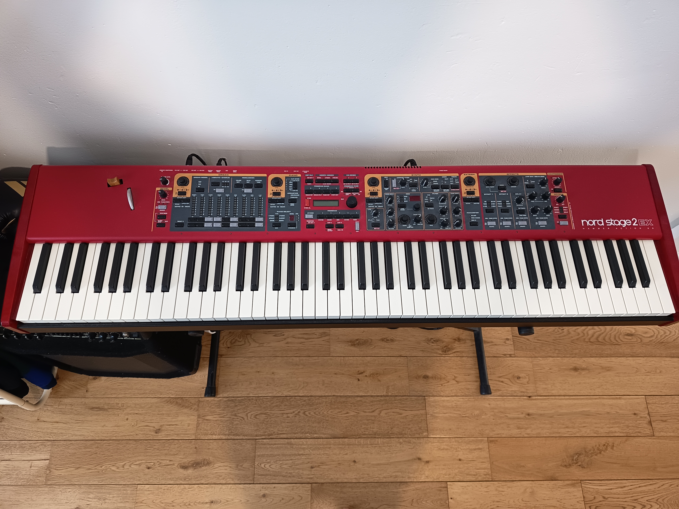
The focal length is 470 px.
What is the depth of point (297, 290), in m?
0.896
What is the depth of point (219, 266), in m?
0.891
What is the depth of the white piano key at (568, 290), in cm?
92.3
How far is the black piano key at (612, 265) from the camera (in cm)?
92.0
